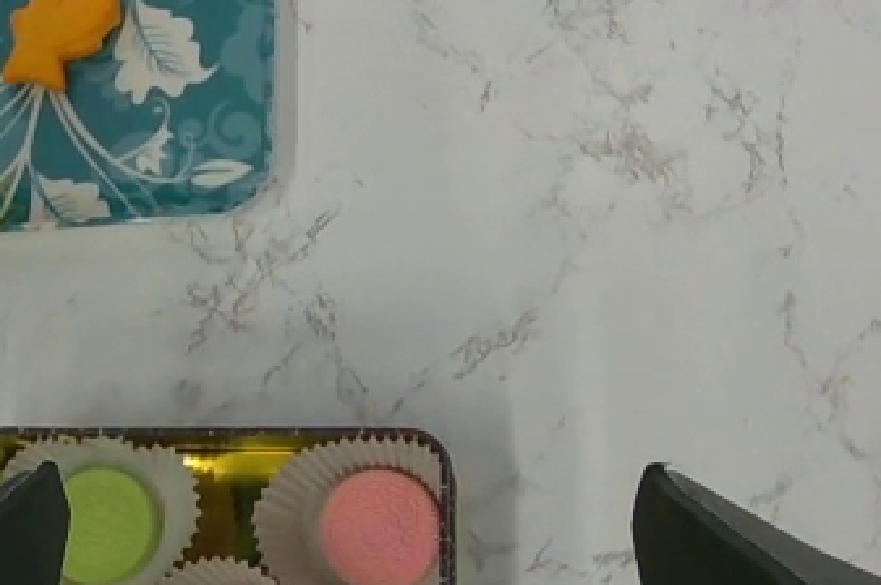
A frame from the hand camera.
Would cropping away the left half of this picture keep the part of the tray at (160,131) in view? Answer: No
In the picture, is moving to the green cookie at (113,515) from the centre a move away from or towards the left edge? Answer: Towards
Would shoving the green cookie at (113,515) leftward bring it closer to the middle of the picture? Answer: No
